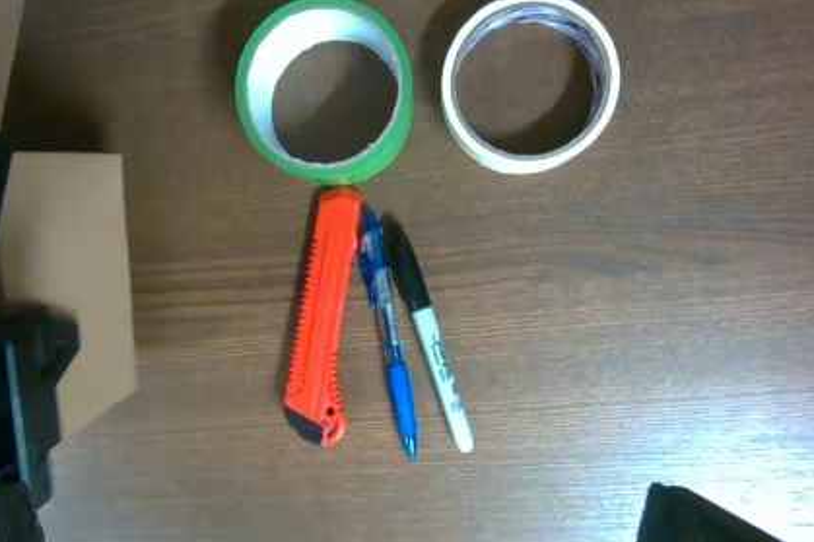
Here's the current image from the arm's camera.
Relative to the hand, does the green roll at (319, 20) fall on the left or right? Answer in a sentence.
Aligning the TCP with the green roll at (319, 20) requires a shift to the left.
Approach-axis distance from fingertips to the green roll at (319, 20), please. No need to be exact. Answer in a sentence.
Along the tool axis, the green roll at (319, 20) sits beyond the tool tip by 11 inches.
